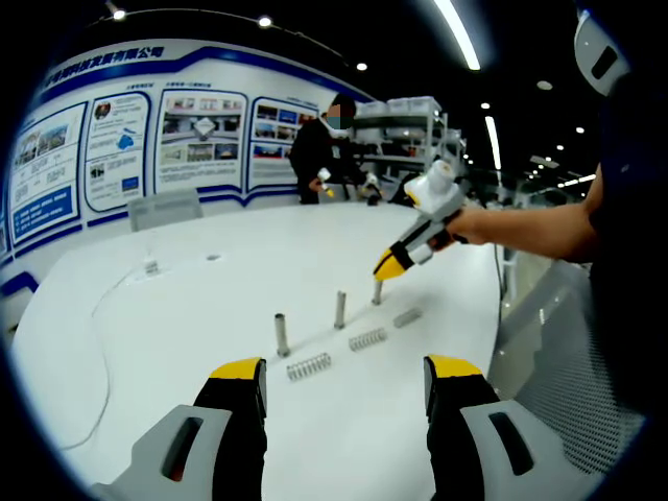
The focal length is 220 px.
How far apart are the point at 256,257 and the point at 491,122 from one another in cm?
523.9

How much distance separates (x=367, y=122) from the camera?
8.250 feet

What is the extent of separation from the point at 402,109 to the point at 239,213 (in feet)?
6.939

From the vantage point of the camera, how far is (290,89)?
6.535 feet

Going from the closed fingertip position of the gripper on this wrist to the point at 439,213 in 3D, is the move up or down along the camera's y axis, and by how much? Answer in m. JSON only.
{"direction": "up", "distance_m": 0.118}

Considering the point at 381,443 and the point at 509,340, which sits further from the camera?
the point at 509,340

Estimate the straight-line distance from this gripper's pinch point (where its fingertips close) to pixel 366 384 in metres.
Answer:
0.130

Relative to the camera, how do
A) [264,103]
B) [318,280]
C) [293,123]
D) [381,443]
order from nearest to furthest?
[381,443], [318,280], [264,103], [293,123]

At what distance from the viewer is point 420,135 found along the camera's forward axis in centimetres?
258.7

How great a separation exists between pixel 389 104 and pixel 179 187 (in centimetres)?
240.6

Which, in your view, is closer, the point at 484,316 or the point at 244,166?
the point at 484,316

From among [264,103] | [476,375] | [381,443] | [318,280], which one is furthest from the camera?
[264,103]

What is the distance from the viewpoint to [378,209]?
1478 mm

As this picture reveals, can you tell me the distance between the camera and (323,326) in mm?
306

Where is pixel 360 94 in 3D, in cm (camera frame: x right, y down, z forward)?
(30.3, -253.2, 278.7)

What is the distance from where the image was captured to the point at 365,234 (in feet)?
2.655

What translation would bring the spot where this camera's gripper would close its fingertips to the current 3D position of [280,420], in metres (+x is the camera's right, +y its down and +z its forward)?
(-0.061, 0.096, 0.045)

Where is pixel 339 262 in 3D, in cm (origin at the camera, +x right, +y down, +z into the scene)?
(-0.4, 1.5, 53.6)

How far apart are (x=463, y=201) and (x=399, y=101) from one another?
2466 mm

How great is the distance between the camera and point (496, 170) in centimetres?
362.1

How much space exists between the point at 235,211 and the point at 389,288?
214.8 cm

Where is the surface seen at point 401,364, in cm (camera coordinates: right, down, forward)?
(7.4, 13.4, 24.3)

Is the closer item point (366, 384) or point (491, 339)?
point (366, 384)

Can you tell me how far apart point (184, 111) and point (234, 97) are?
0.538 metres

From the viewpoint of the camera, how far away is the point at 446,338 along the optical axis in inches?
11.33

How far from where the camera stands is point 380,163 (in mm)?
2571

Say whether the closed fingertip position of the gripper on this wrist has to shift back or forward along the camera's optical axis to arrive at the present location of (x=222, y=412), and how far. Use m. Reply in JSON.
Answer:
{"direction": "back", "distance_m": 0.062}
